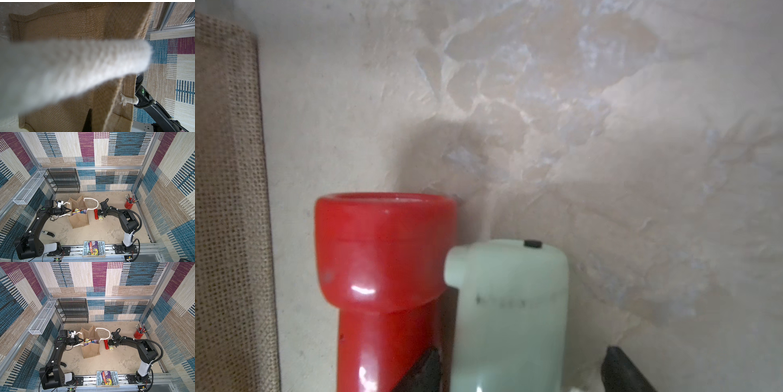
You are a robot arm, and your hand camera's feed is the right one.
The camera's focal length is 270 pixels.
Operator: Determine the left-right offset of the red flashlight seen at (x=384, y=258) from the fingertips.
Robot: I need to move sideways to line up with the red flashlight seen at (x=384, y=258), and the move is 4 centimetres left.
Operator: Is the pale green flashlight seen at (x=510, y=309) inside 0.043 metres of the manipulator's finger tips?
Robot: Yes.
